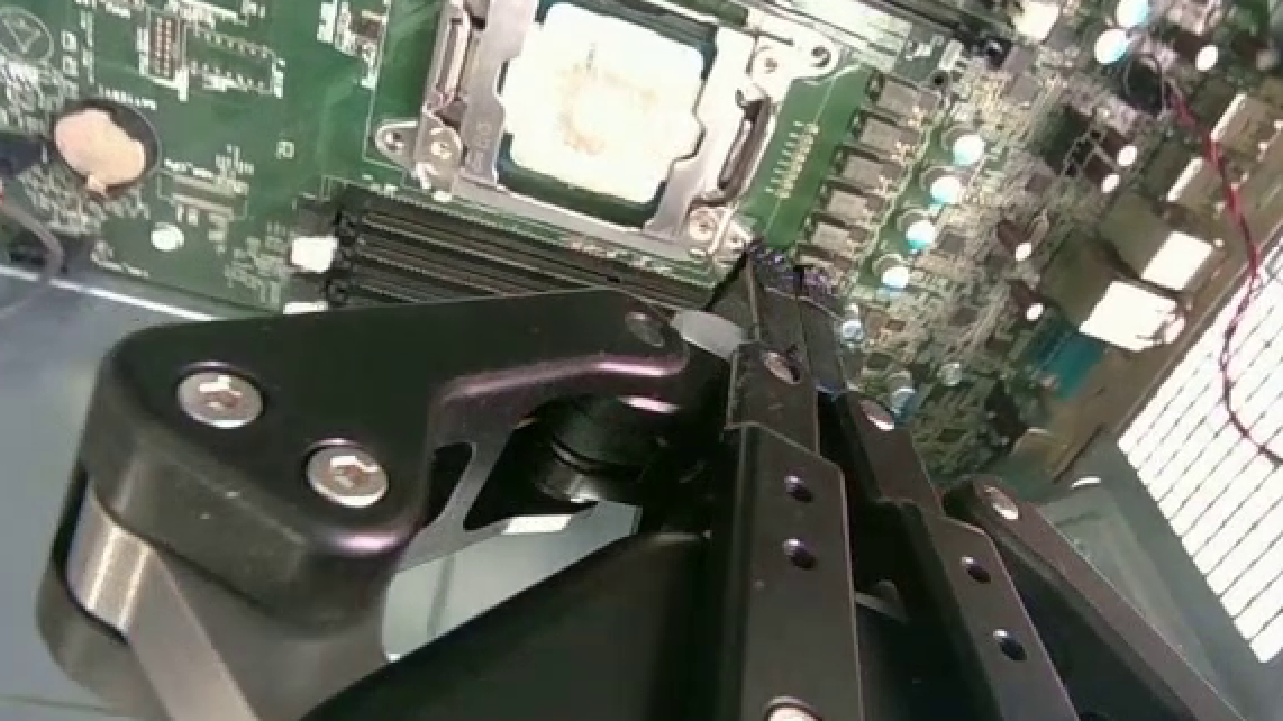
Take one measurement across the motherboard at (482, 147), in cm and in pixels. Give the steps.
Actual size ~ 30.8 cm
Endpoints: (46, 147), (1266, 147)
Apparent size = 1266 - 46 = 1220 px
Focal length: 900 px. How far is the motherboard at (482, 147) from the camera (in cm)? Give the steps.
Depth = focal length * actual size / apparent size = 900 * 30.8 / 1220 = 22.7 cm
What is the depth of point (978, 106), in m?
0.23
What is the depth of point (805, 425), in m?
0.11
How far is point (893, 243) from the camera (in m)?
0.25
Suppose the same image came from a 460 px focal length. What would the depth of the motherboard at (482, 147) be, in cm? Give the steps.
Depth = focal length * actual size / apparent size = 460 * 30.8 / 1220 = 11.6 cm
